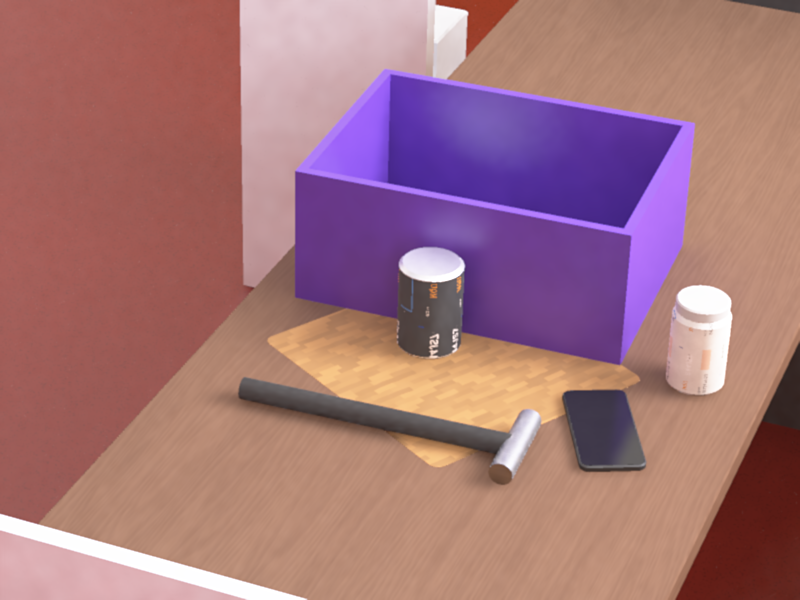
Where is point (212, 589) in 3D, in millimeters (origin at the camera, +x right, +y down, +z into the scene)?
(-166, 256, 1985)

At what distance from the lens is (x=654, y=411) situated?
248.4cm

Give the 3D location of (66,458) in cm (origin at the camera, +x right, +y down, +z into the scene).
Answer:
(-54.5, 25.9, 366.9)

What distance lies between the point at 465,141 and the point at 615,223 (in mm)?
215

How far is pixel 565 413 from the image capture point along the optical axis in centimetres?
247.3

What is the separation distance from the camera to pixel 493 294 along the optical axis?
257.6 centimetres

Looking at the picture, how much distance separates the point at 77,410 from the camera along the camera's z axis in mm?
3790

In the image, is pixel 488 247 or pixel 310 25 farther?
pixel 310 25

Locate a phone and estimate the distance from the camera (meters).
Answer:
(603, 431), 2.433 meters

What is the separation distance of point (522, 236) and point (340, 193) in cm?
22.0

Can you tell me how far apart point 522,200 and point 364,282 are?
307mm

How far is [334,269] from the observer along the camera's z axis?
2.636 m

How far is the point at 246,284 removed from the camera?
13.616 ft

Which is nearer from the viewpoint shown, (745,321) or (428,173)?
(745,321)

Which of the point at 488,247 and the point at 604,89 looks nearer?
the point at 488,247

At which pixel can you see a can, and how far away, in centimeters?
(430, 303), 252.1 centimeters

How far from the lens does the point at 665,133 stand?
8.945 feet

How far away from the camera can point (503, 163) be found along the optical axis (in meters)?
2.824

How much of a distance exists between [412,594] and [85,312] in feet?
6.472
